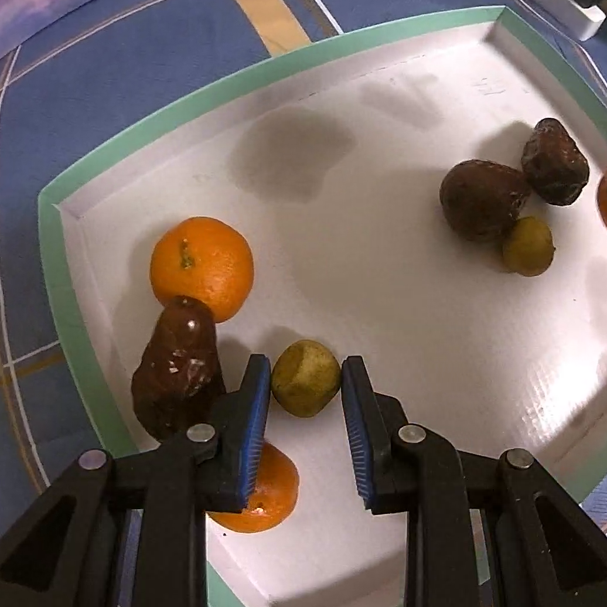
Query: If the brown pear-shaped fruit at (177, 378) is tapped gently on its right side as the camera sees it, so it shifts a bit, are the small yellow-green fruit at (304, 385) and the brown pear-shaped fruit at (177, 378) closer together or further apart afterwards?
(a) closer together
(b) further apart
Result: (b) further apart
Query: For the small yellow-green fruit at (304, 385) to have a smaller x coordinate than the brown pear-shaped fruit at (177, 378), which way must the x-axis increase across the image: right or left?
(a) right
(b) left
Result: (b) left
